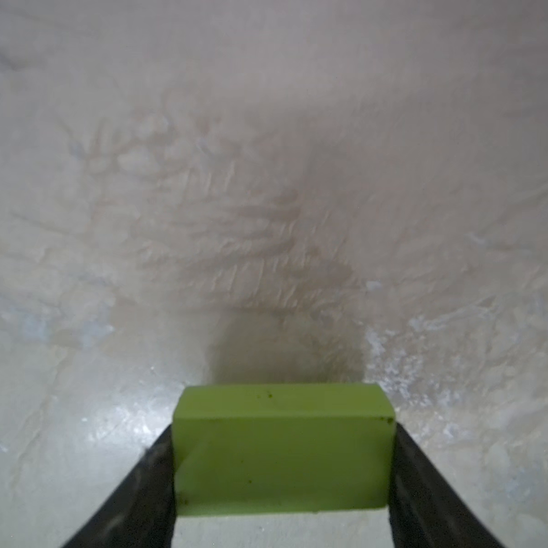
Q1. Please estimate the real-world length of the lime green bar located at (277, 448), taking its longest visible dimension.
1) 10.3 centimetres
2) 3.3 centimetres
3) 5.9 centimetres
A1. 3)

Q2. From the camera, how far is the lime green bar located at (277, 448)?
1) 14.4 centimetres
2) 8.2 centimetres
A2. 2)

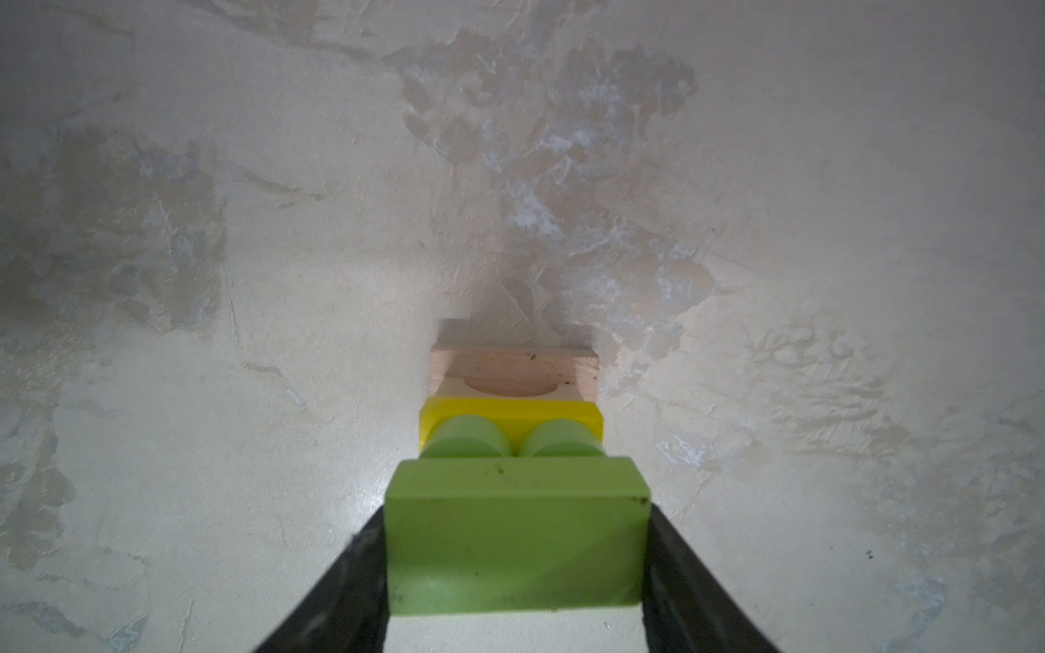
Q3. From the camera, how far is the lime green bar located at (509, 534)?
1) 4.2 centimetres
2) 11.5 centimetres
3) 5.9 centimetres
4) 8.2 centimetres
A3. 4)

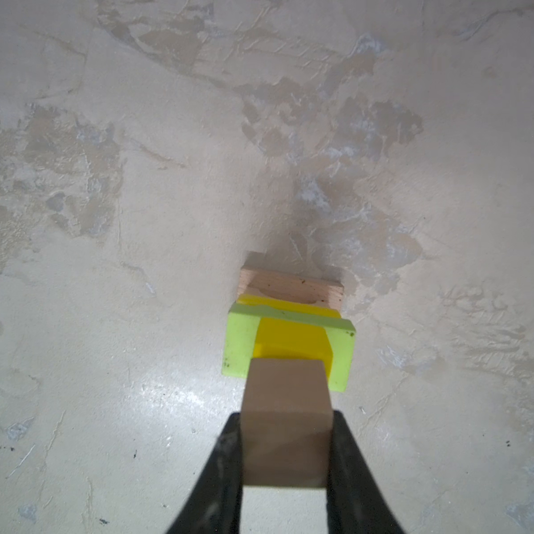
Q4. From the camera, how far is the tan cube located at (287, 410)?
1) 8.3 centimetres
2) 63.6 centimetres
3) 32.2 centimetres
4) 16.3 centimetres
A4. 1)

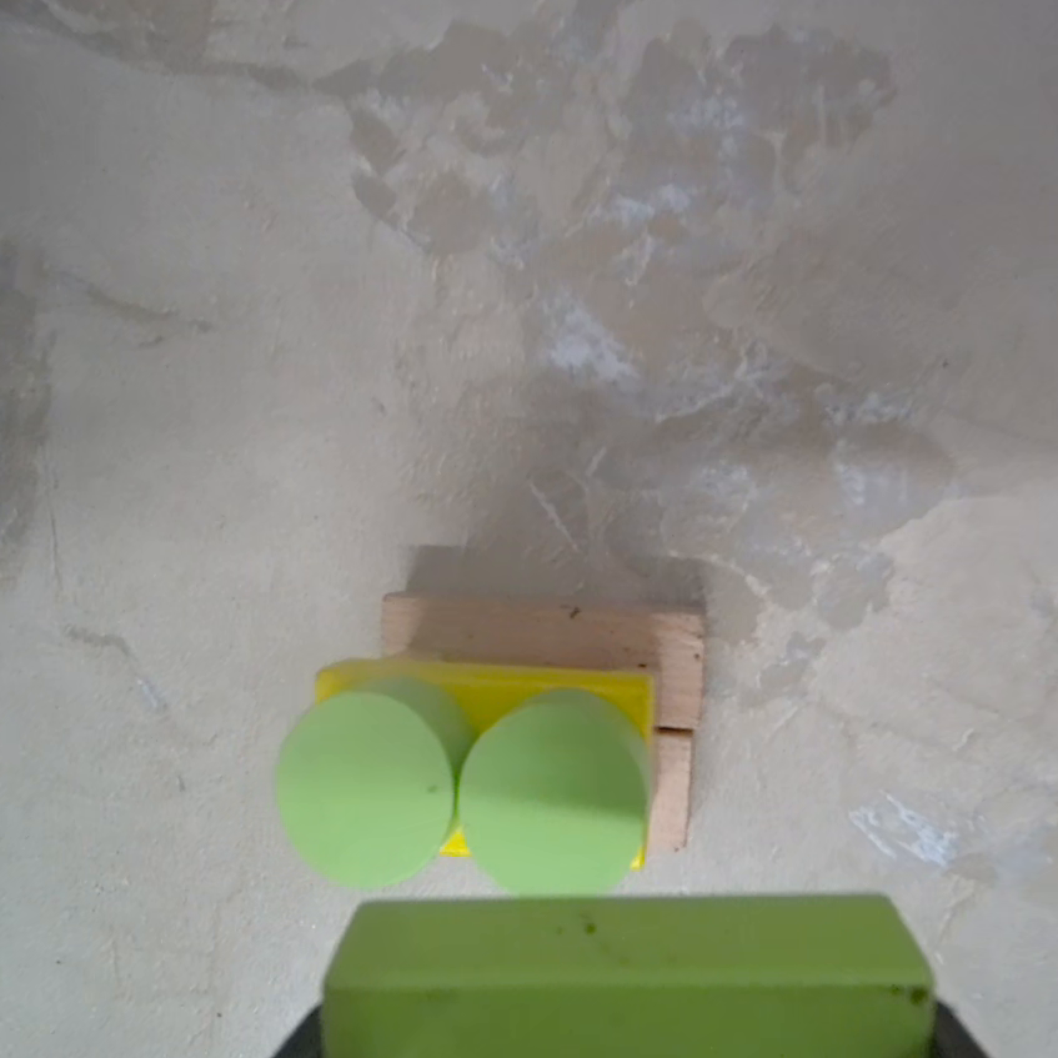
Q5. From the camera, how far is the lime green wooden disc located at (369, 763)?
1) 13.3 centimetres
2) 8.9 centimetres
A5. 1)

